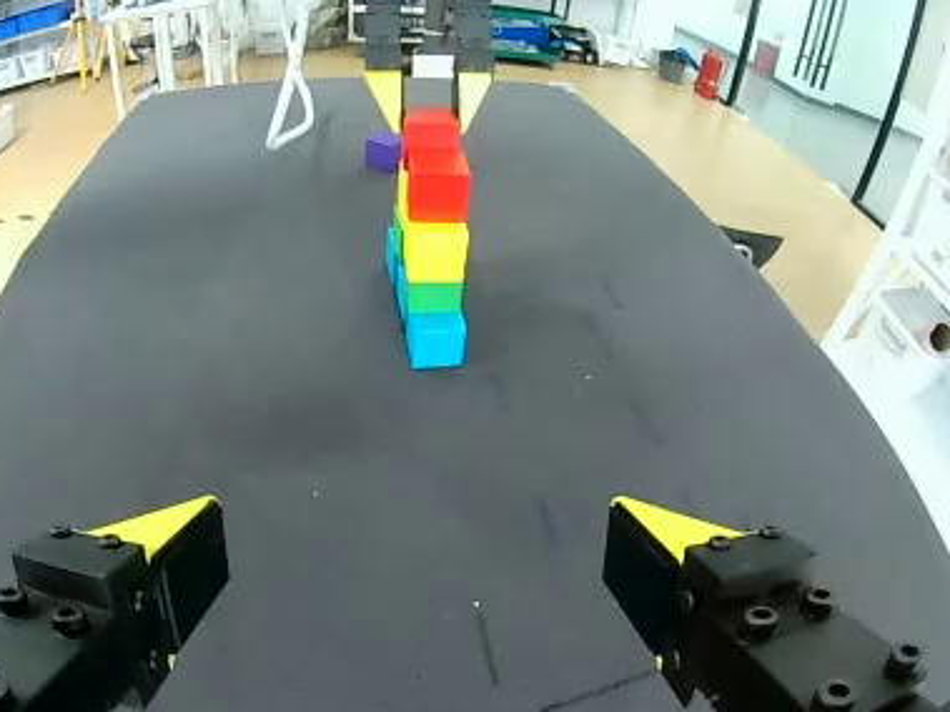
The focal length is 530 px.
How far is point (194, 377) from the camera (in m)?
0.295
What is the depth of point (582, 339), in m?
0.345
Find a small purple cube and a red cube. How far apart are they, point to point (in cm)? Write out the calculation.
Small purple cube: at (382, 151), depth: about 49.9 cm
Red cube: at (437, 176), depth: about 25.6 cm
Gap across the image: about 10.9 cm
Depth gap = 49.9 - 25.6 = 24.3 cm
Distance = sqrt(gap across the image^2 + depth gap^2) = sqrt(10.9^2 + 24.3^2) = 26.6 cm
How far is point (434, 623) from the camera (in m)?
0.203
